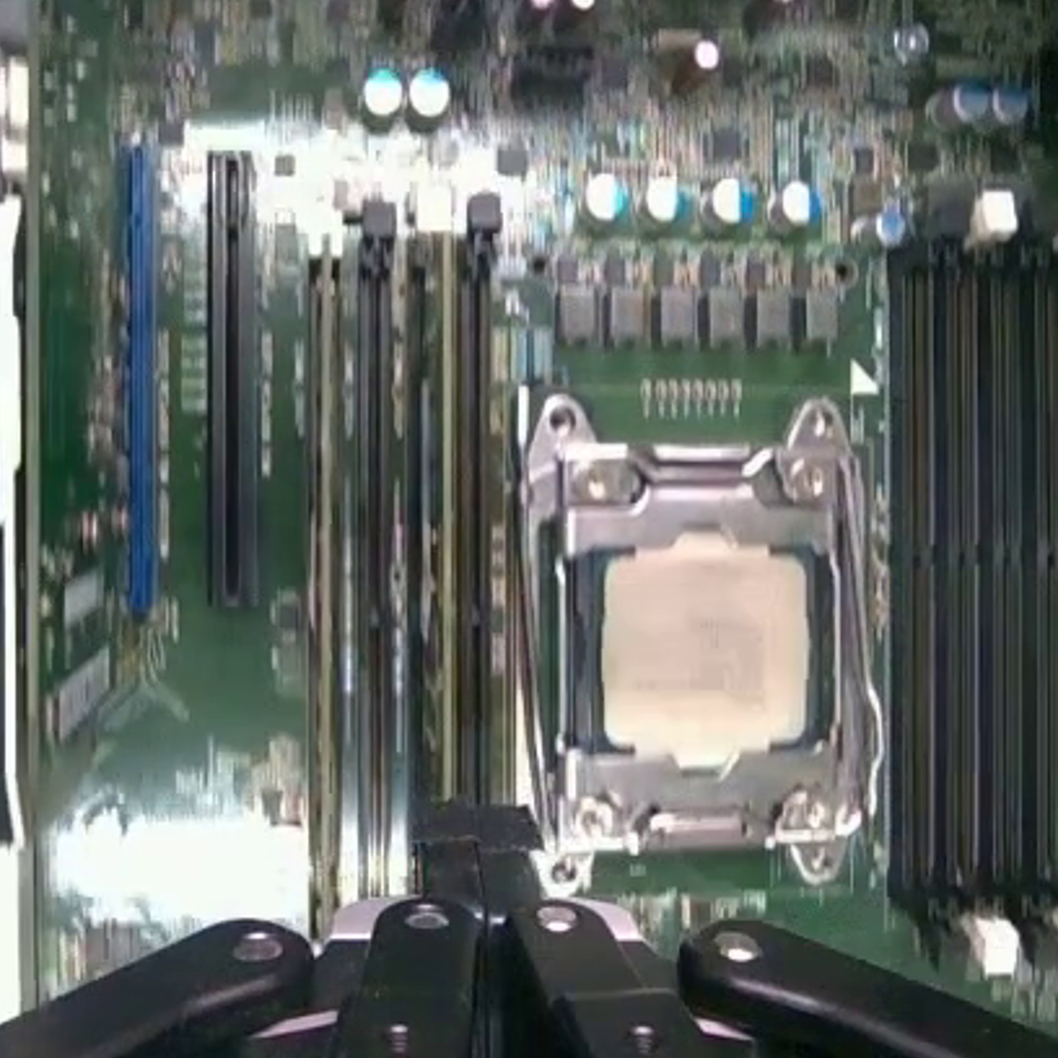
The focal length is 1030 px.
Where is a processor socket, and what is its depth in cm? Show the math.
Location: (701, 641)
Opposite edges: (695, 447), (708, 847)
Size in pixels = √((708 - 695)² + (847 - 447)²) = 400 px
Real size ≈ 8.3 cm
Depth = focal length · real size / size in pixels = 1030 · 8.3 / 400 = 21.4 cm
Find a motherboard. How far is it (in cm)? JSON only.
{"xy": [193, 416], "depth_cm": 20.8}
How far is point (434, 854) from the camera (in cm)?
13.9
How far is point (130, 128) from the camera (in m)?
0.203
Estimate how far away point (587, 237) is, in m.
0.215
